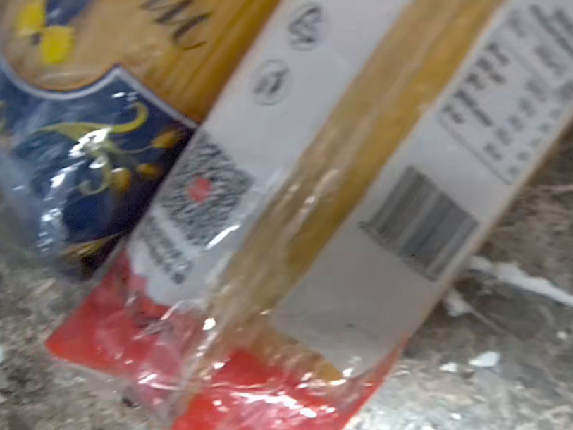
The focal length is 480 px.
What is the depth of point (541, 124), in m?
0.121
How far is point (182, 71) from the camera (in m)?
0.126
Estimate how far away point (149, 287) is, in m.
0.128
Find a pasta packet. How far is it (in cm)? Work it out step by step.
Location: (349, 174)
Edges: (280, 4), (525, 181)
Size in the image = √((525 - 280)² + (181 - 4)²) = 302 px
True size ≈ 7.5 cm
Depth = focal length × true size / size in the image = 480 × 7.5 / 302 = 11.9 cm
